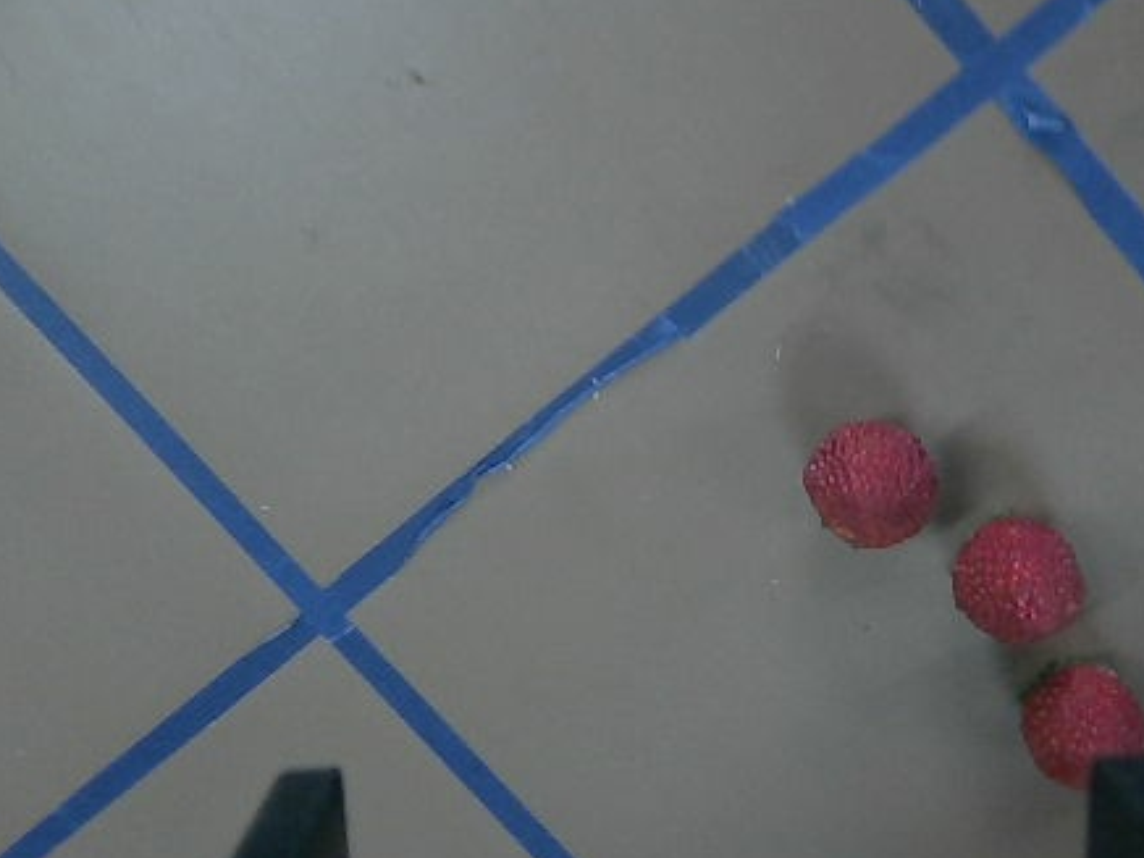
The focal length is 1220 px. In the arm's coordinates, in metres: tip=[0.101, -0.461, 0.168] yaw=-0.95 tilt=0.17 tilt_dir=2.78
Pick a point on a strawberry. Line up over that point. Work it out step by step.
Strawberry: pixel (872, 486)
Going straight down, the gripper lands at: (756, 443)
Gap right in the picture ~ 0.029 m
Gap up in the picture ~ -0.001 m
Picture right, in the arm's axes = (cos(yaw), sin(yaw)) = (cos(-0.95), sin(-0.95)) = (0.582, -0.813)
Picture up, in the arm's axes = (-sin(yaw), cos(yaw)) = (0.813, 0.582)
Move = gap right * picture right + gap up * picture up = 0.029 * (0.582, -0.813) + (-0.001) * (0.813, 0.582) = (0.016, -0.024) m
Target = tip + move = (0.101, -0.461) + (0.016, -0.024) = (0.117, -0.485) m
Length of the move = sqrt(0.016**2 + (-0.024)**2) = 0.029 m
Lined up to begin with (within 0.02 m)? 0.029 >= 0.02, so no
